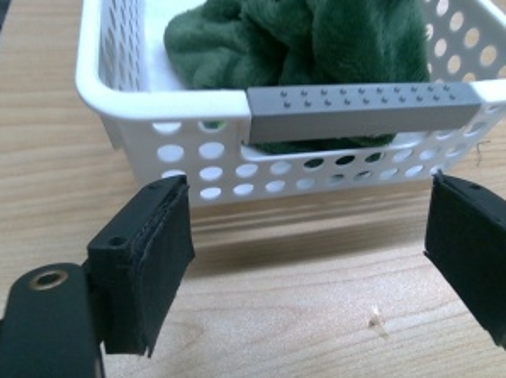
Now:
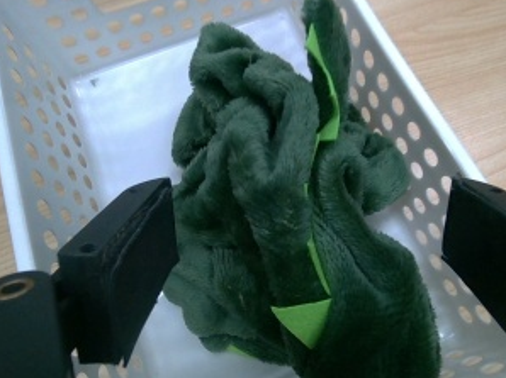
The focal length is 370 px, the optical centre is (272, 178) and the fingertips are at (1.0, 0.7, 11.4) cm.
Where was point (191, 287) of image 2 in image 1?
[214, 45]
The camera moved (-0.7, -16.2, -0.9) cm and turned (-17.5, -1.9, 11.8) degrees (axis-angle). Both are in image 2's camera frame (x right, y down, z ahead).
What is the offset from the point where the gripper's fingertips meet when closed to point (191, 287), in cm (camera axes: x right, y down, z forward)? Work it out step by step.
Match in image 1: (214, 45)
Lens distortion: small
With the camera's turn undone = (214, 45) rotated by (17.5, 1.9, -11.8) degrees = (174, -84)
Shift in y = -84 − 287 = -371 px
Pixels from centre = -84 − 178 = -262 px
Depth = (focal length × move down − pixels from centre × move ahead) / shift = (370 × (-16.2) − (-262) × (-0.9)) / (-371) = (-5994 − 235.8) / (-371) = -6229.8 / (-371) = 16.8 cm
Right of the camera = (x − centre x) × depth / focal length = (191 − 272) × 16.8 / 370 = -3.7 cm
Down from the camera = (y − centre y) × depth / focal length = (287 − 178) × 16.8 / 370 = 4.9 cm
Offset = (right, down, depth) − fingertips = (-3.7, 4.9, 16.8) − (1.0, 0.7, 11.4) = (-4.7, 4.2, 5.4) cm
Between the fingers? no
